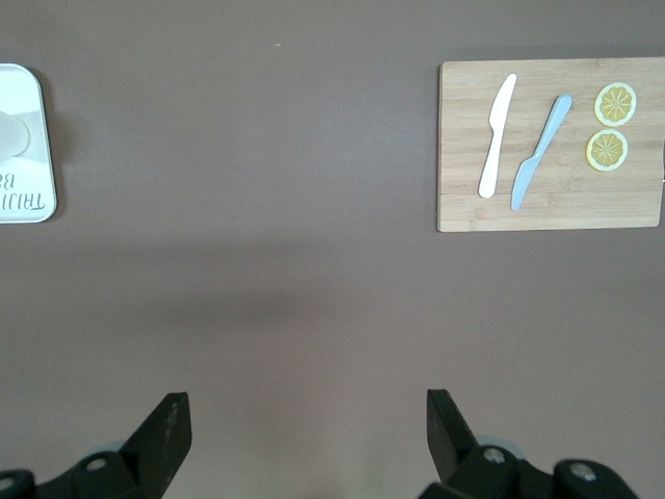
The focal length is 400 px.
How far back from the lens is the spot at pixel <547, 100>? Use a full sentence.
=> In this image, the depth of the spot at pixel <547, 100> is roughly 0.565 m.
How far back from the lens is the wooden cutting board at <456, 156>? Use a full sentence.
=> In this image, the depth of the wooden cutting board at <456, 156> is roughly 0.575 m.
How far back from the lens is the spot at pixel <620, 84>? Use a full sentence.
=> In this image, the depth of the spot at pixel <620, 84> is roughly 0.563 m.
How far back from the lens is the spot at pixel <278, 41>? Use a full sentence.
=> In this image, the depth of the spot at pixel <278, 41> is roughly 0.560 m.
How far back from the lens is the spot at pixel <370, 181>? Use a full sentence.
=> In this image, the depth of the spot at pixel <370, 181> is roughly 0.592 m.
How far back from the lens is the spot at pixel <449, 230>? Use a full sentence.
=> In this image, the depth of the spot at pixel <449, 230> is roughly 0.595 m.
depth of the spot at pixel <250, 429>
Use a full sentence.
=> By my estimate, the spot at pixel <250, 429> is 0.651 m from the camera.
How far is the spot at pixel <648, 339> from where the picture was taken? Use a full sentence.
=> Seen from the camera, the spot at pixel <648, 339> lies at a depth of 0.633 m.
